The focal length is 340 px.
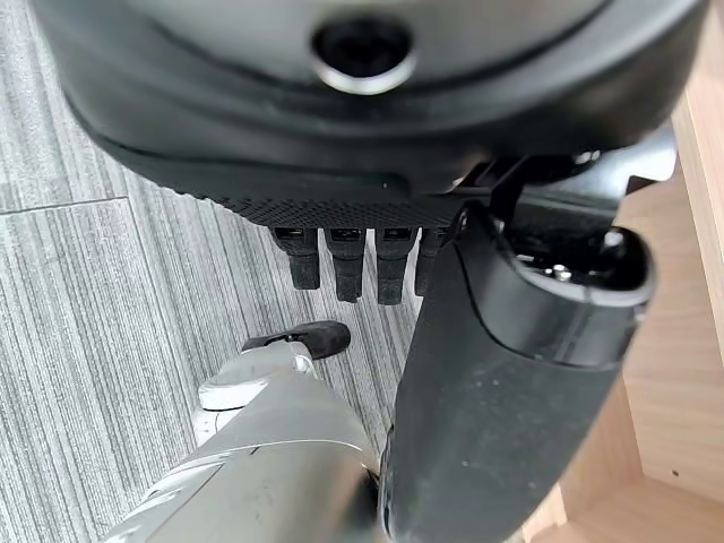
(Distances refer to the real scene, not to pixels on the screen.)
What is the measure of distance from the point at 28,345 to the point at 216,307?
0.812ft

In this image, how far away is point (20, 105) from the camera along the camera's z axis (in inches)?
19.21

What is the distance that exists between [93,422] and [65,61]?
62.6 cm

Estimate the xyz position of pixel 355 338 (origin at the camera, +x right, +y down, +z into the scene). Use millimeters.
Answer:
(-40, 95, 617)

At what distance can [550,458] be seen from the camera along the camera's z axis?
0.208 ft

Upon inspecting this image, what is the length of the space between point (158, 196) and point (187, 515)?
0.566 metres

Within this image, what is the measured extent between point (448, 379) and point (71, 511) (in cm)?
68.7

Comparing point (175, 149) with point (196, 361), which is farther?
point (196, 361)

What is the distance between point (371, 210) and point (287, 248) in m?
0.070

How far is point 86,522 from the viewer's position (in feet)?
1.599

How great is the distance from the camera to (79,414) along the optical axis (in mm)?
493

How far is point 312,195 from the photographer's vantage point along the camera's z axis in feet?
0.209

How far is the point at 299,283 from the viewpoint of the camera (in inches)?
7.18

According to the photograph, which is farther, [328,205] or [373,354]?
[373,354]

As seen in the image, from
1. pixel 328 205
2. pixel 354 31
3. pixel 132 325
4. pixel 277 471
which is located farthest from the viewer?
pixel 132 325

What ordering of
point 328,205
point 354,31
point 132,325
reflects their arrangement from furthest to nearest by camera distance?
point 132,325, point 328,205, point 354,31

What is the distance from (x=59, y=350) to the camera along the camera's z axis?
0.489m

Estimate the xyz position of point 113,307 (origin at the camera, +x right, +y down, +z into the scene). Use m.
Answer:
(-0.392, 0.031, 0.511)

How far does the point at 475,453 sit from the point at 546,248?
0.041 metres

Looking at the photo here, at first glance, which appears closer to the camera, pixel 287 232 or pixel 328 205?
pixel 328 205

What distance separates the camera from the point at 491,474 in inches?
2.68

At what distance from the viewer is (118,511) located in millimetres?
498

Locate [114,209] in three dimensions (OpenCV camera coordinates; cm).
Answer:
(-39.6, -11.5, 51.8)
